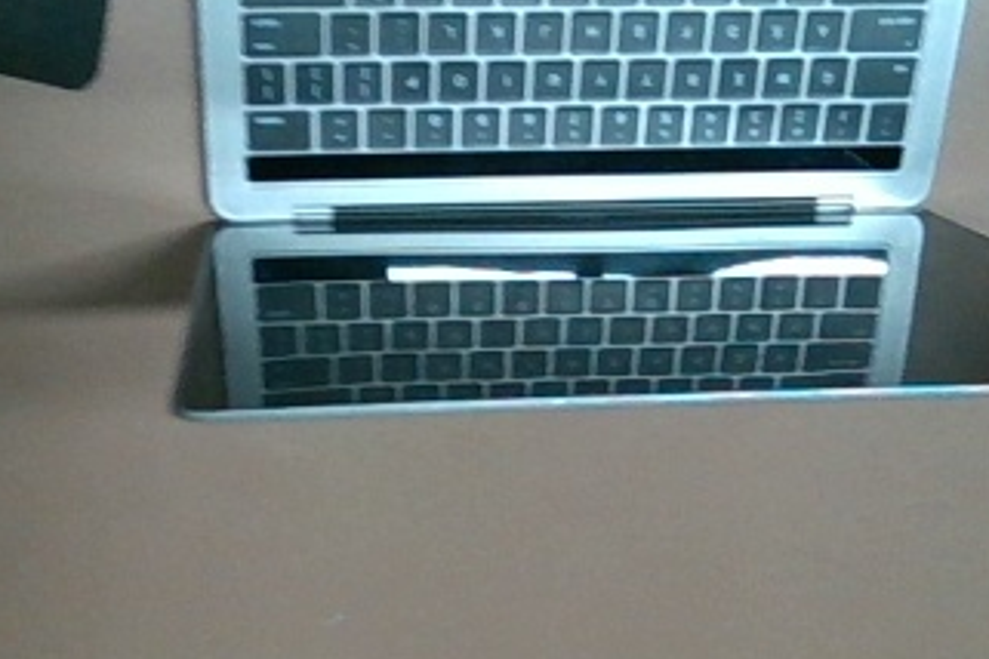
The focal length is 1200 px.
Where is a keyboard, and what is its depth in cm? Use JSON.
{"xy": [420, 35], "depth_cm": 46.2}
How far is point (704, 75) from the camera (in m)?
0.48
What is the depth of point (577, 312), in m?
0.38
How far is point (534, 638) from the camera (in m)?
0.59
